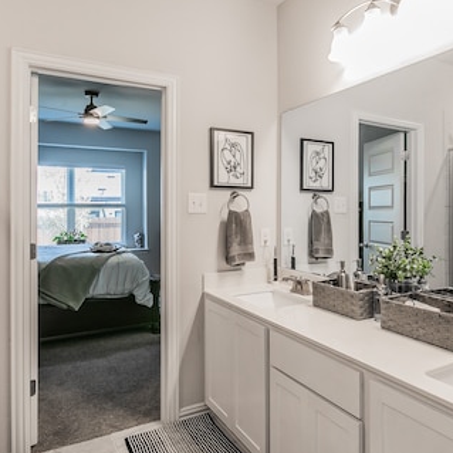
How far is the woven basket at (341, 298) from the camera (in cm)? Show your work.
Edge pixels: (312, 296), (377, 305)
Real span ≈ 30.3 cm
Span in pixels = √((377 − 312)² + (305 − 296)²) = 66 px
Focal length ≈ 400 px
Depth = focal length × real span ÷ span in pixels = 400 × 30.3 ÷ 66 = 183.6 cm
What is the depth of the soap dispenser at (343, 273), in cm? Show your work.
Edge pixels: (344, 261), (344, 289)
Real span ≈ 15.0 cm
Span in pixels = 289 − 261 = 28 px
Depth = focal length × real span ÷ span in pixels = 400 × 15.0 ÷ 28 = 214.3 cm
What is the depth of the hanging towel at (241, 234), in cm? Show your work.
Edge pixels: (236, 210), (238, 266)
Real span ≈ 34.7 cm
Span in pixels = √((238 − 236)² + (266 − 210)²) = 56 px
Depth = focal length × real span ÷ span in pixels = 400 × 34.7 ÷ 56 = 247.9 cm
